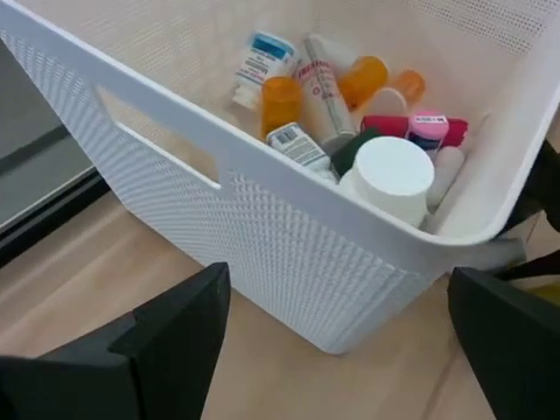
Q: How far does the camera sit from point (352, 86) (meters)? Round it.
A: About 0.44 meters from the camera.
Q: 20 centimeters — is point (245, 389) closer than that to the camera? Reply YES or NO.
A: NO
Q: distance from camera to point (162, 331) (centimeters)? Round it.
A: Around 7 centimeters.
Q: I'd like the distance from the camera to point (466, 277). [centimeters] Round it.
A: I'd say 9 centimeters.
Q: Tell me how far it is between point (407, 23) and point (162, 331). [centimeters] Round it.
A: It comes to 47 centimeters.
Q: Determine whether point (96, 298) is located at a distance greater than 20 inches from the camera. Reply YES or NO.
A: NO
